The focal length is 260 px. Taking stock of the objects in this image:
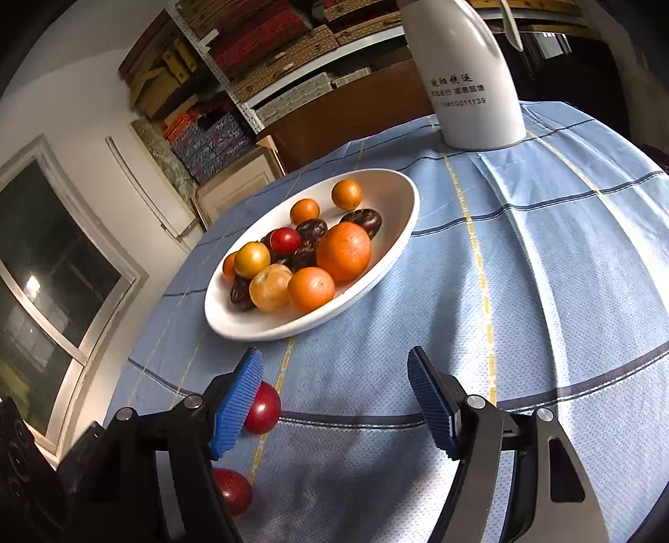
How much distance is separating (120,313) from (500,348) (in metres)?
1.453

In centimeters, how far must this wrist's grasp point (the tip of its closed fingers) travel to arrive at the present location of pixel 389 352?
4.9

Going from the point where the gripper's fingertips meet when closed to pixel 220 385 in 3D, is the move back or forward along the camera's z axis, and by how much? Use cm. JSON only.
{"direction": "back", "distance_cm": 4.3}

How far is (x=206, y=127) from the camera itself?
3.858ft

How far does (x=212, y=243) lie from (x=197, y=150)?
3.745 ft

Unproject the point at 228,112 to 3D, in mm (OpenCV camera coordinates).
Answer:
(-579, -930, 1068)

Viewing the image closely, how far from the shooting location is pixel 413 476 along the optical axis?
0.328ft

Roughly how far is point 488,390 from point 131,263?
4.964ft

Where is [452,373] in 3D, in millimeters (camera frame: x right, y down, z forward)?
(65, 49, 128)

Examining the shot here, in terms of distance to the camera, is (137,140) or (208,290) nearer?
(208,290)

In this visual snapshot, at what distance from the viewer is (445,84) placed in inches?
9.25

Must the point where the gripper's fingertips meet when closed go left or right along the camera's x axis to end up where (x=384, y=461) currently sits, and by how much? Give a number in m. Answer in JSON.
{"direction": "right", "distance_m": 0.025}

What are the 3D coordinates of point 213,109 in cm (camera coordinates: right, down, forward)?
(-78.0, -111.7, 121.7)

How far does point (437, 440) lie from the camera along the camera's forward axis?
0.233 ft

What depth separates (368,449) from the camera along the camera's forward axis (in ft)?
0.408

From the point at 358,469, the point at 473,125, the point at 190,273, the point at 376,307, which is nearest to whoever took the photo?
the point at 358,469

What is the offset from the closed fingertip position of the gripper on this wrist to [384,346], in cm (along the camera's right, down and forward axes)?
(3.1, 0.5, 3.9)

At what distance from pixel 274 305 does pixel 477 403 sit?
180mm

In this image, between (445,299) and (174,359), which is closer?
(445,299)

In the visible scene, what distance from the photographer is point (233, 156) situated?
1256 millimetres

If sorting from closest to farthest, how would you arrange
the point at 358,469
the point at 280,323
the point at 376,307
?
the point at 358,469 < the point at 376,307 < the point at 280,323

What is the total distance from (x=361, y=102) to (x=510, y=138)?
2.895 ft

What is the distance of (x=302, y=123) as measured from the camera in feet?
3.316

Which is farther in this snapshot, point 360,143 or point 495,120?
point 360,143

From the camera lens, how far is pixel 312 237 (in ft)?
0.850

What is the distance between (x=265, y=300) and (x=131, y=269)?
4.434 ft

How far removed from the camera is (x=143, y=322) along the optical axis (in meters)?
1.046
